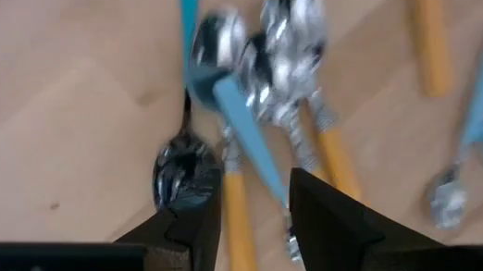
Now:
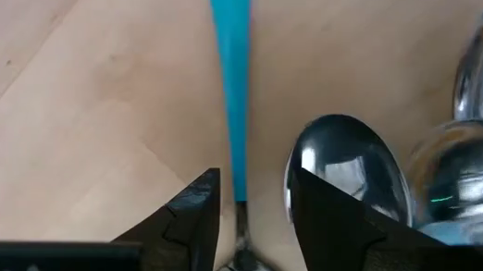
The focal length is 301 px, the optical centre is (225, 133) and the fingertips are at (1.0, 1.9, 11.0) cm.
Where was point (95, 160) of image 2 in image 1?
[56, 65]
